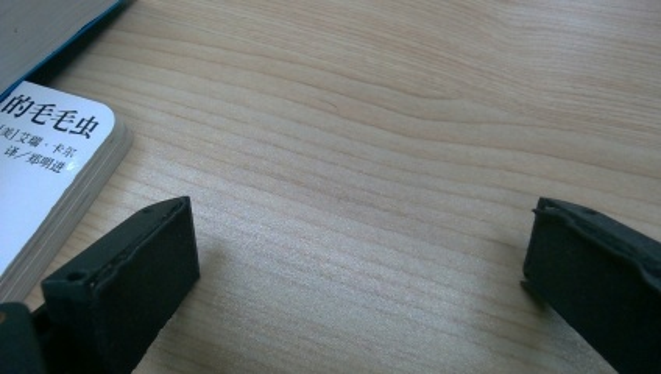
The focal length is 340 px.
Input: i need the depth for the point at (406, 290)
Output: 0.093 m
Input: Check whether the point at (368, 229) lies at a greater depth than the point at (393, 53).
Output: no
Input: For the point at (159, 52) and the point at (513, 329), how much farther from the camera is the first?
Output: 0.046 m
Input: Quick check: how far is the point at (139, 229) from the point at (406, 290)?
Output: 0.067 m
